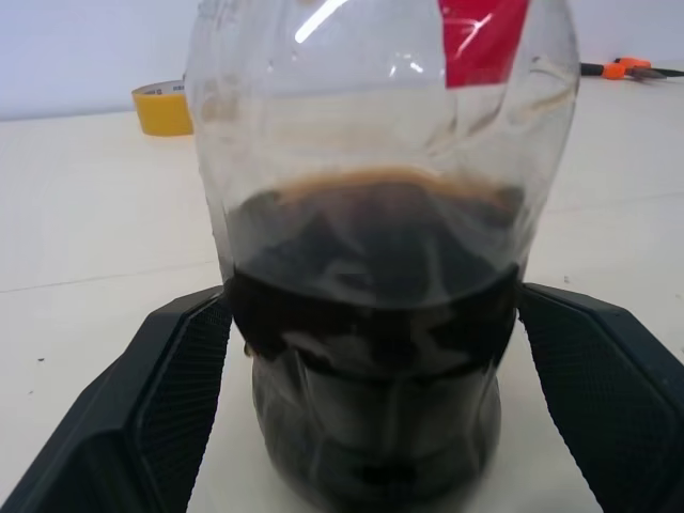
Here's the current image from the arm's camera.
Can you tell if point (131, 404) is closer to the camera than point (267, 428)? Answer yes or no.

yes

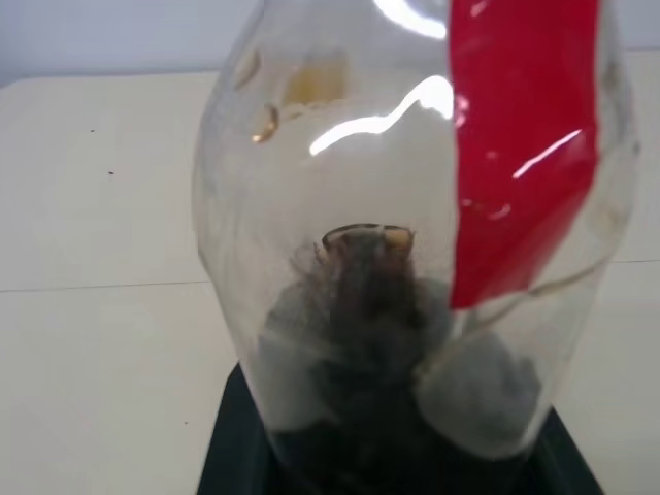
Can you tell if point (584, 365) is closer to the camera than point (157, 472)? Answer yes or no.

no

